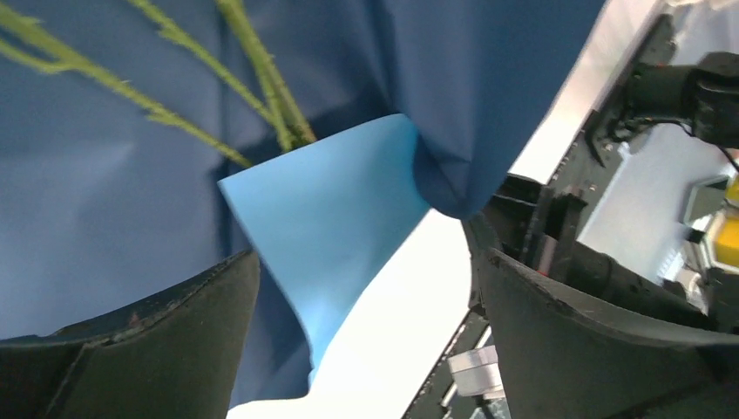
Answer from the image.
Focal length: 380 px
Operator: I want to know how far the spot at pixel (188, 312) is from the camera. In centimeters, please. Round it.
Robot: about 9 centimeters
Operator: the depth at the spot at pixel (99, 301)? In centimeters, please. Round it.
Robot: about 22 centimeters
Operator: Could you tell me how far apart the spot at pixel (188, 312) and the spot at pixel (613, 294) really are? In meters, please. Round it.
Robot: about 0.26 meters
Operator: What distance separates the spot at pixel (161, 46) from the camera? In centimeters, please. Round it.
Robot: about 21 centimeters
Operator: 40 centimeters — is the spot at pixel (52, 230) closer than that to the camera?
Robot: yes
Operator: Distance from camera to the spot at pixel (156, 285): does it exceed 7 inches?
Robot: yes
